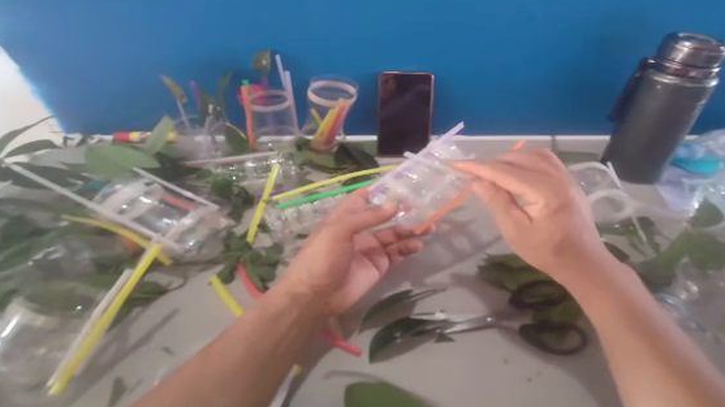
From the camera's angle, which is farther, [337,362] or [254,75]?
[254,75]

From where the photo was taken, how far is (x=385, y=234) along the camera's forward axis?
0.428 meters

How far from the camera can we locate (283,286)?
0.356 m

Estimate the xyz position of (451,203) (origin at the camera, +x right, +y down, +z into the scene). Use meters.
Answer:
(0.083, 0.000, 0.390)

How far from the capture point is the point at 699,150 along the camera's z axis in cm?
55.4

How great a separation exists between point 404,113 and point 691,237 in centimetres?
49.0

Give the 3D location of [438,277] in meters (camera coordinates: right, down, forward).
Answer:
(0.077, 0.092, 0.448)

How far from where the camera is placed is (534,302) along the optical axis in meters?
0.413

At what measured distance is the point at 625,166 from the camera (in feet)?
1.794

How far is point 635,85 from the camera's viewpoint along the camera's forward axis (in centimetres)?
46.1

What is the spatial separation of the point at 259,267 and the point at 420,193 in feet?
0.638

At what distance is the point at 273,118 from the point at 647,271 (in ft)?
1.700

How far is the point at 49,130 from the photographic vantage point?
63.7 cm

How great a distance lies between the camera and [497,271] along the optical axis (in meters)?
0.441

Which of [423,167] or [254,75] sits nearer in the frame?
[423,167]

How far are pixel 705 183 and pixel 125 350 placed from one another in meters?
0.662

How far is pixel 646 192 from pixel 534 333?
0.325m

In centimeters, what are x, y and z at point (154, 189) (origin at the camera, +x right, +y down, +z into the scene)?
(-21.4, -2.5, 47.2)

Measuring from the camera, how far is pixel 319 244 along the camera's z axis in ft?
1.162

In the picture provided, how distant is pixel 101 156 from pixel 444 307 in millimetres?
394
